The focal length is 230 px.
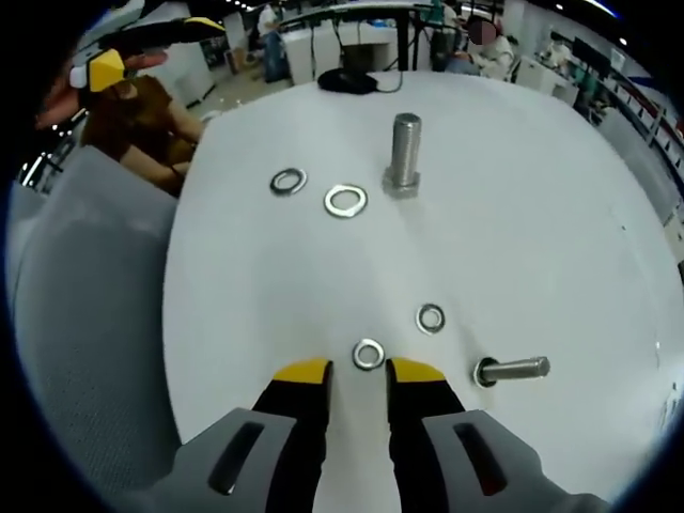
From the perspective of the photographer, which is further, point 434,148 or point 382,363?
point 434,148

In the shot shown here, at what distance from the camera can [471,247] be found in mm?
152

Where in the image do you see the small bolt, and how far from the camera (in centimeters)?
(513, 370), 7.7 centimeters

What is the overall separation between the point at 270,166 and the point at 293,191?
5.6 centimetres

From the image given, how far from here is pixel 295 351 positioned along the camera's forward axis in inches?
5.12

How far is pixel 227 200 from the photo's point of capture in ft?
0.650

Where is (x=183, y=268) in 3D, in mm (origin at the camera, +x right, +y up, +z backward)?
(-152, -7, -166)

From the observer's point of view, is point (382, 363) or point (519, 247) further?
point (519, 247)

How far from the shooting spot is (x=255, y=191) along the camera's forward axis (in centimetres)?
19.8

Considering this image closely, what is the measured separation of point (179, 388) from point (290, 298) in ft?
0.403

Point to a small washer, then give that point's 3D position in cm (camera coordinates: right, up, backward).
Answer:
(370, 354), at (1.2, -5.5, -12.6)

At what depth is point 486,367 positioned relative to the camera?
10.3cm

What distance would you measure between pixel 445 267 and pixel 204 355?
0.604 feet

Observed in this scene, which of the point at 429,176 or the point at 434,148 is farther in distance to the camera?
the point at 434,148

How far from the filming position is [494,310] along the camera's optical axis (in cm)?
12.9

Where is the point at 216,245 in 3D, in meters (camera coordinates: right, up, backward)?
(-0.117, 0.013, -0.174)

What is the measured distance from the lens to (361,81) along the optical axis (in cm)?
27.9

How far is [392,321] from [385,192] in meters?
0.105

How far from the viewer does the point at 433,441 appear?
4.4 centimetres
